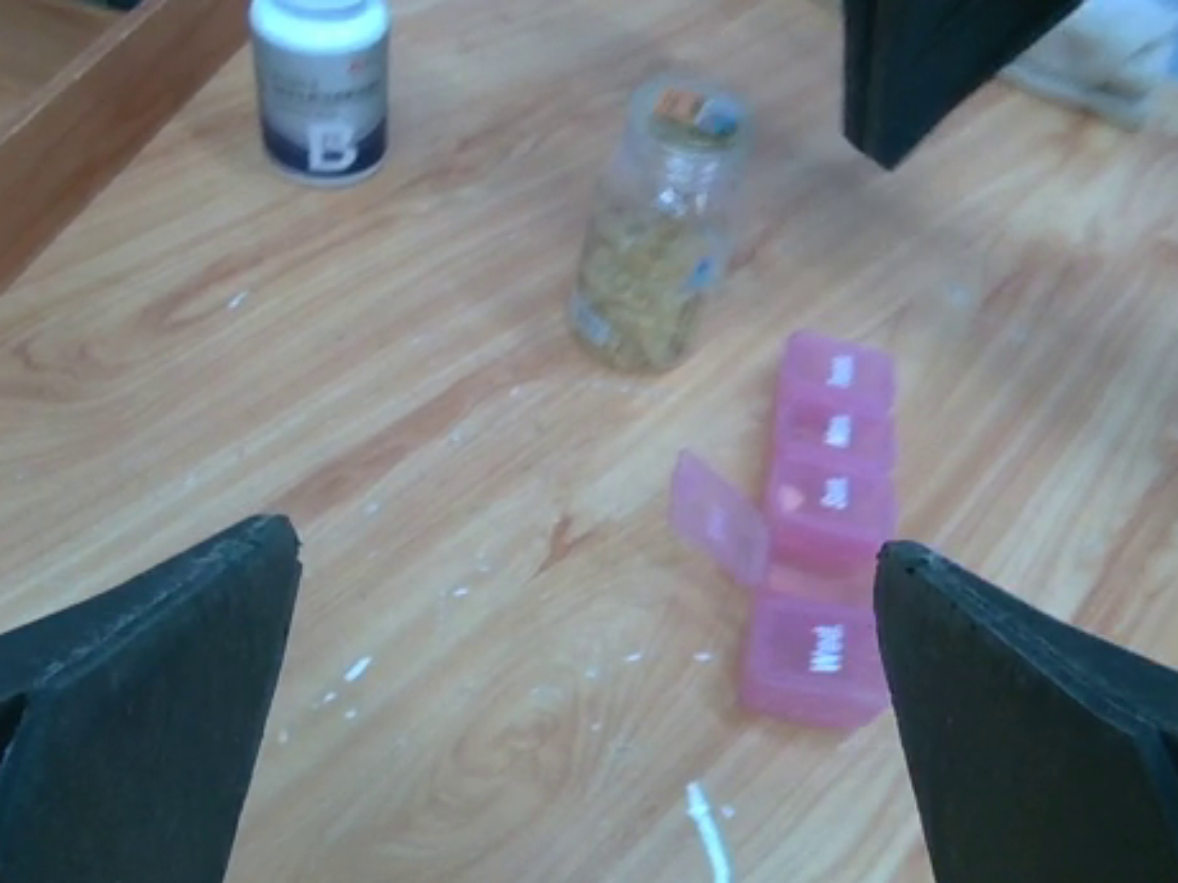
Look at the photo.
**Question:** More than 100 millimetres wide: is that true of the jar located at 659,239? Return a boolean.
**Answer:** False

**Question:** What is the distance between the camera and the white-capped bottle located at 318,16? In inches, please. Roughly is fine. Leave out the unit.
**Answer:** 14

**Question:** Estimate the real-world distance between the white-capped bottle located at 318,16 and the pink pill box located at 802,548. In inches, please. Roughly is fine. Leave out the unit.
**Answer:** 10

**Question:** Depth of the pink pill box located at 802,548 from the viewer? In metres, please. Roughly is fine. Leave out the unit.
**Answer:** 0.31

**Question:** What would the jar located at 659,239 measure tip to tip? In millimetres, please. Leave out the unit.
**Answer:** 102

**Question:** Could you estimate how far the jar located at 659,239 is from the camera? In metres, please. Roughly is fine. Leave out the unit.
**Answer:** 0.32

